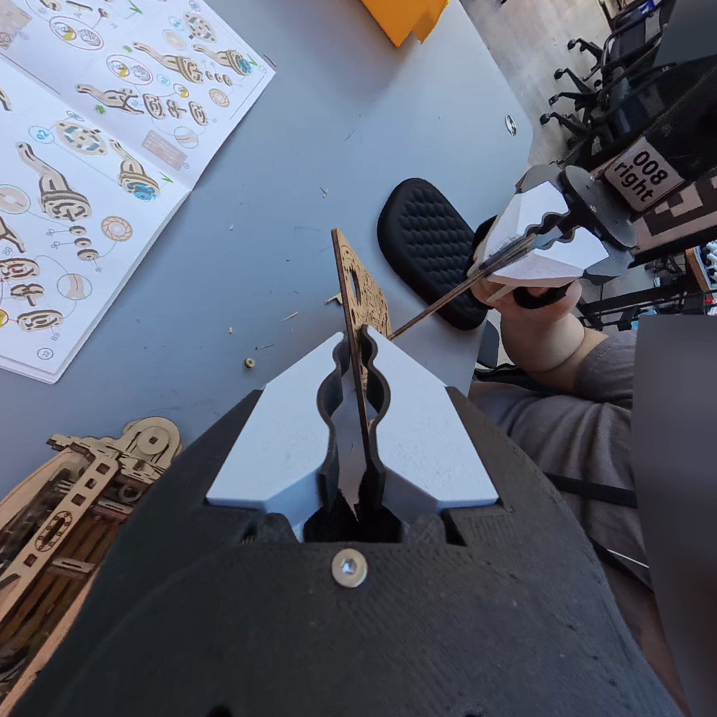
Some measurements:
Query: Measure how far the spot at pixel (77,11) and the spot at pixel (666,707) are from each other. Answer in cm. Reply in plain English.
Result: About 37.4 centimetres.
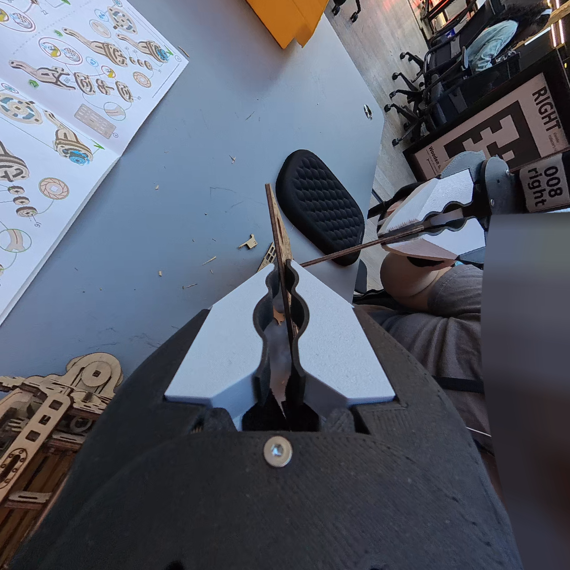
Query: Measure how far the spot at pixel (73,4) and the spot at pixel (414,44) are from each other. Answer in cm. Reply in plain English.
Result: About 556.6 centimetres.
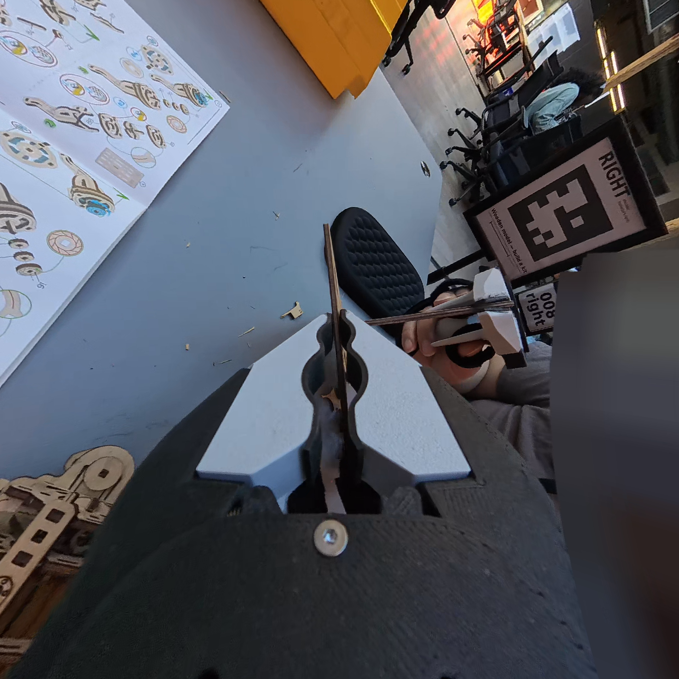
Query: Measure how far the spot at pixel (651,84) and the spot at pixel (340,86) are from each other. Answer in cm. Reply in plain English.
Result: About 771.9 centimetres.
